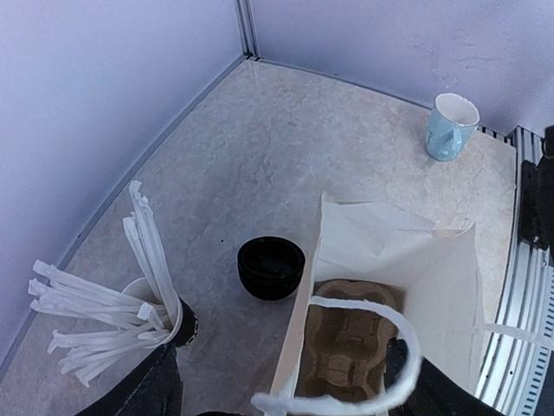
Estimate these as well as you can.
**How far away from the viewer does the point at <437, 214> sit? Give it in inches. Answer in a sentence.**
The distance between the lens and the point at <437, 214> is 18.3 inches.

**Farther one, the point at <227, 191> or the point at <296, 76>? Answer in a sentence.**
Of the pair the point at <227, 191> and the point at <296, 76>, the one farther out is the point at <296, 76>.

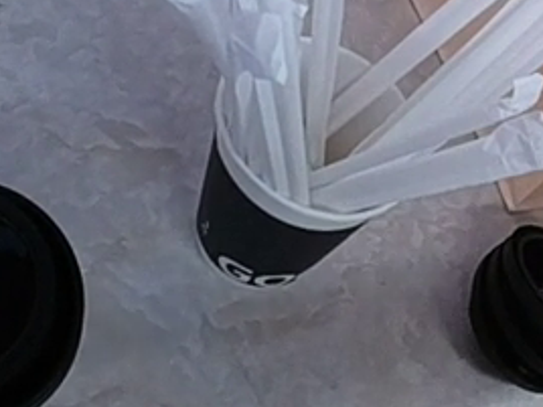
**How far away from the viewer does the point at <268, 116> sit? Give it in inches. Answer in a sentence.**
The distance between the lens and the point at <268, 116> is 8.3 inches.

**Farther one, the point at <414, 327> or the point at <302, 197>? Answer in a sentence.**
Of the pair the point at <414, 327> and the point at <302, 197>, the one farther out is the point at <414, 327>.

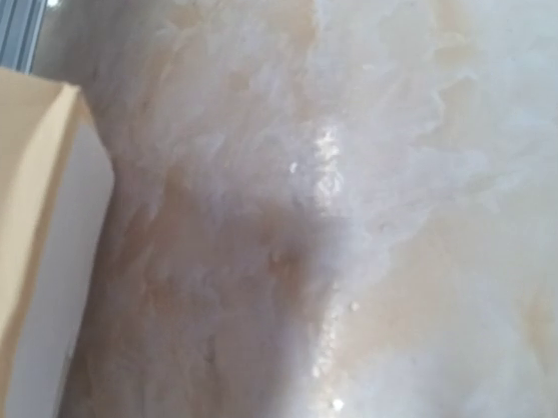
**How far away from the viewer does the point at <295, 170> sit? Give it in inches. Answer in a sentence.**
The distance between the lens and the point at <295, 170> is 6.4 inches.

**Farther one, the point at <337, 413> or the point at <192, 352>? Answer in a sentence.**
Of the pair the point at <337, 413> and the point at <192, 352>, the one farther out is the point at <192, 352>.

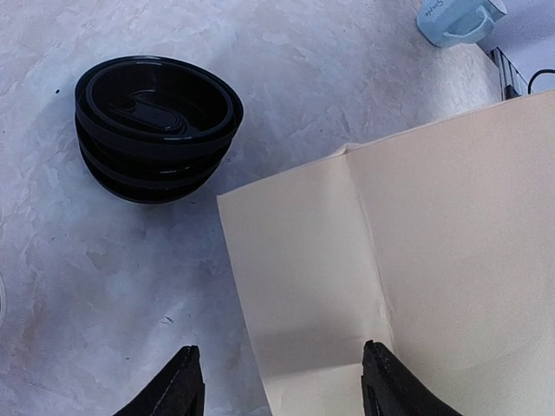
**How far away from the viewer does the point at <477, 152> sit? Give it in inches. Answer in a sentence.**
The distance between the lens and the point at <477, 152> is 3.3 inches.

**Farther one, the point at <267, 137> or the point at <489, 398>? Answer in a sentence.**
Of the pair the point at <267, 137> and the point at <489, 398>, the one farther out is the point at <267, 137>.

